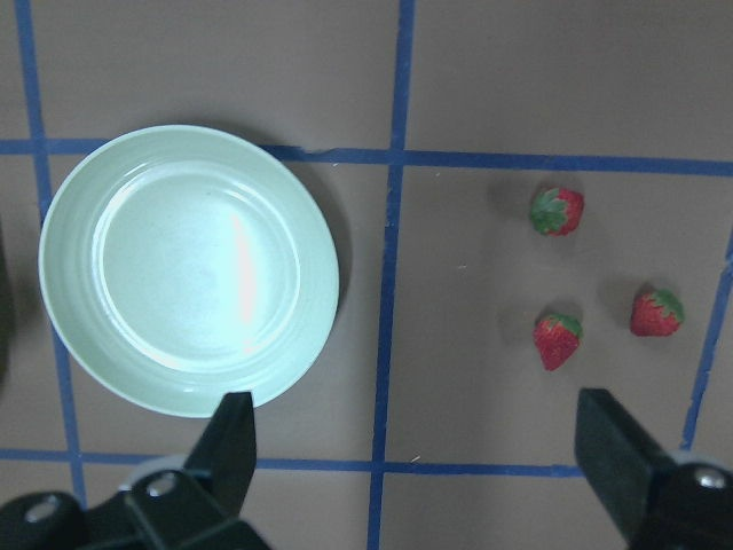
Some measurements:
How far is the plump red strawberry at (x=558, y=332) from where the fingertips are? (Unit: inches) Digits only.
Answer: 9.3
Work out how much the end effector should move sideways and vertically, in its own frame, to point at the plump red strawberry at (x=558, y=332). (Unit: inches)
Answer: 4.3 right, 1.7 down
